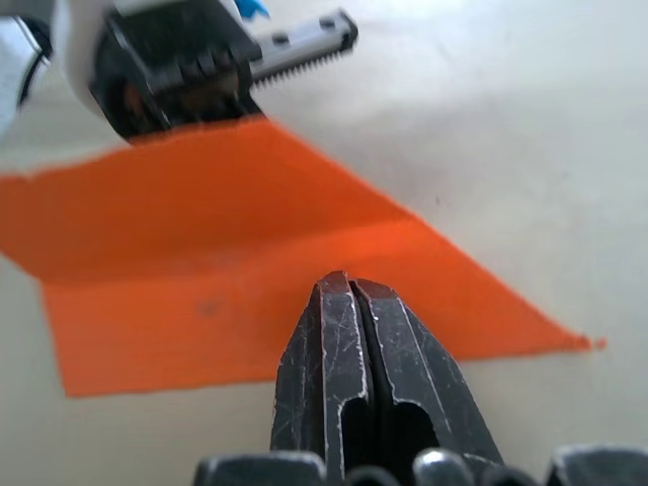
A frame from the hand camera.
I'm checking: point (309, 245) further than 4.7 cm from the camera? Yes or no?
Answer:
Yes
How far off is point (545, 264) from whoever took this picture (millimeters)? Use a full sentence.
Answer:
Relative to the camera, point (545, 264) sits at a depth of 117 mm.
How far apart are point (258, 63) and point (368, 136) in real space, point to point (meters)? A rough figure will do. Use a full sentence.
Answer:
Going straight from point (258, 63) to point (368, 136) covers 0.06 m.
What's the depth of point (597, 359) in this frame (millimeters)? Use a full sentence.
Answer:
Point (597, 359) has a depth from the camera of 99 mm.
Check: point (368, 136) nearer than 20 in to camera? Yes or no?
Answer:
Yes
